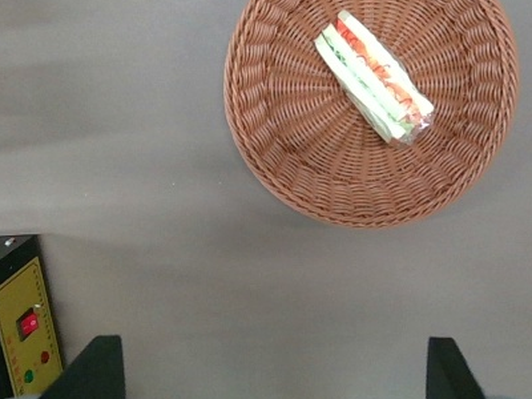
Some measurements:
the sandwich depth along approach from fingertips: 333 mm
lateral move to align with the sandwich: right 68 mm
wrist cam up-down from the tool axis to the basket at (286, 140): up 27 mm
fingertip plane to the basket: 419 mm
